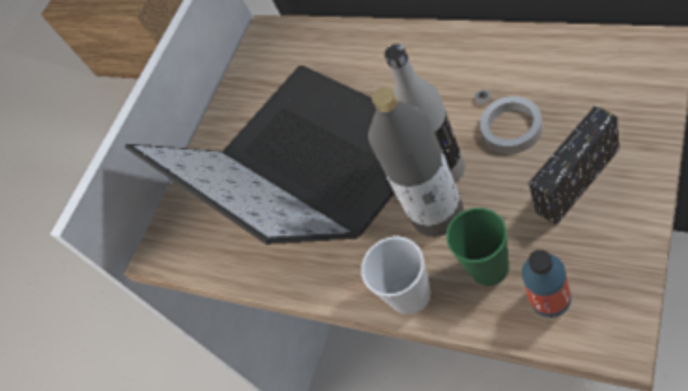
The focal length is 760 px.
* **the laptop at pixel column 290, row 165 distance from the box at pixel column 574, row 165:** 0.5 m
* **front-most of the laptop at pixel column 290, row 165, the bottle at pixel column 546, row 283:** the bottle
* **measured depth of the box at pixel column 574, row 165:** 1.1 m
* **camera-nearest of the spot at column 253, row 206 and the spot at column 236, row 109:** the spot at column 253, row 206
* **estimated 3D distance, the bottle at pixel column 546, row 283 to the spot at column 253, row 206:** 0.5 m
